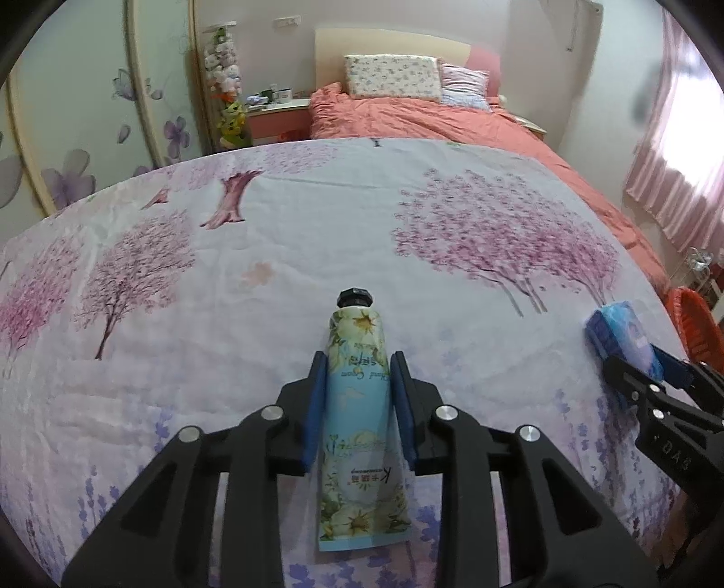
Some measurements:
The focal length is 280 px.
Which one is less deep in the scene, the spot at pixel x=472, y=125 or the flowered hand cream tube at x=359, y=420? The flowered hand cream tube at x=359, y=420
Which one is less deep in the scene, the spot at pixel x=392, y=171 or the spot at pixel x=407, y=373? The spot at pixel x=407, y=373
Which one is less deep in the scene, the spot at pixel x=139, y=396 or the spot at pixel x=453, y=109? The spot at pixel x=139, y=396
